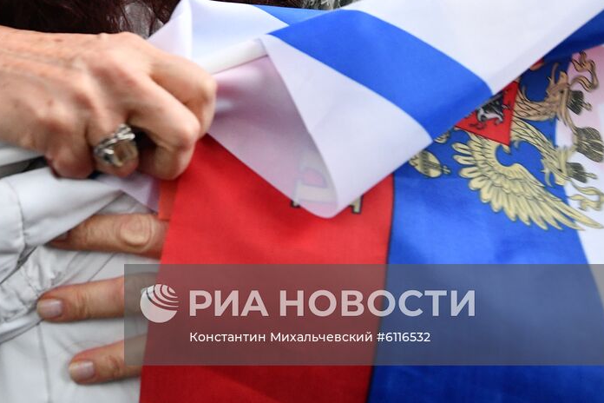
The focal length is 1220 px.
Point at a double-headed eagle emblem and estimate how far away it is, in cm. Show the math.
Pixel: (542, 154)
Endpoints: (428, 176), (595, 129)
Span in the image = √((595 - 428)² + (176 - 129)²) = 173 px
True span ≈ 10.9 cm
Distance from the camera = focal length × true span / span in the image = 1220 × 10.9 / 173 = 76.9 cm
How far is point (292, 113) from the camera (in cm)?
73.3
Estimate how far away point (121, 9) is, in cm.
79.8
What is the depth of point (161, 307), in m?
0.721
